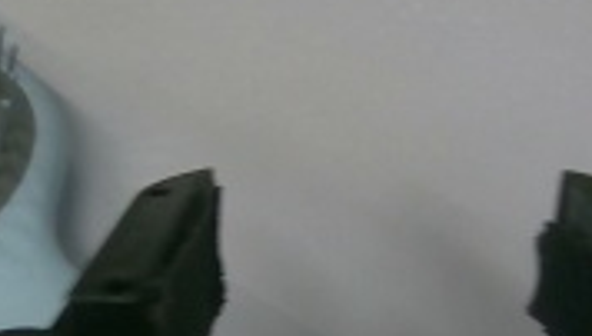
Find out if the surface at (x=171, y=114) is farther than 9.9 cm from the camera yes
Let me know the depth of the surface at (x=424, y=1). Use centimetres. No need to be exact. 21 cm
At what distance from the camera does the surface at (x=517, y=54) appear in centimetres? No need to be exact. 20 cm
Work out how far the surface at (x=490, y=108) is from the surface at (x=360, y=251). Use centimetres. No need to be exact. 6 cm
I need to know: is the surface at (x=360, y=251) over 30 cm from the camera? no
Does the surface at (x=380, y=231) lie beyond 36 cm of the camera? no
